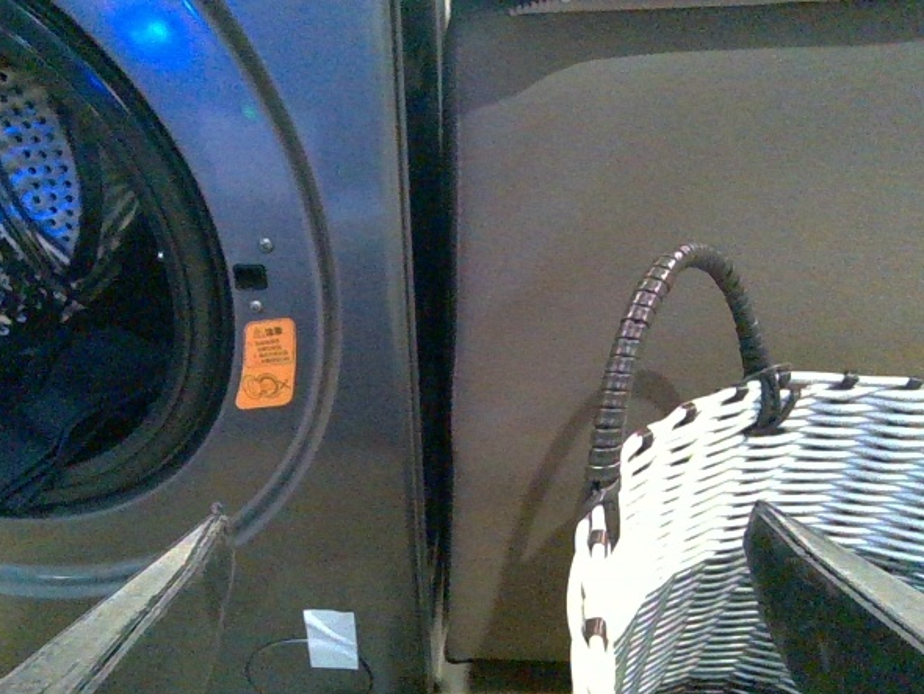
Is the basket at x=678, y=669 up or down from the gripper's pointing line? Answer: Down
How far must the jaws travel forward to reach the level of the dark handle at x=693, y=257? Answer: 164mm
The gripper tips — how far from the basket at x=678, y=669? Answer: 385mm
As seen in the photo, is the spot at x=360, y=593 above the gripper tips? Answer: No
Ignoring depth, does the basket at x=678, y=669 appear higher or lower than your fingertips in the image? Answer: Lower
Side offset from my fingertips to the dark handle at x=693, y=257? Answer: Right: 99mm
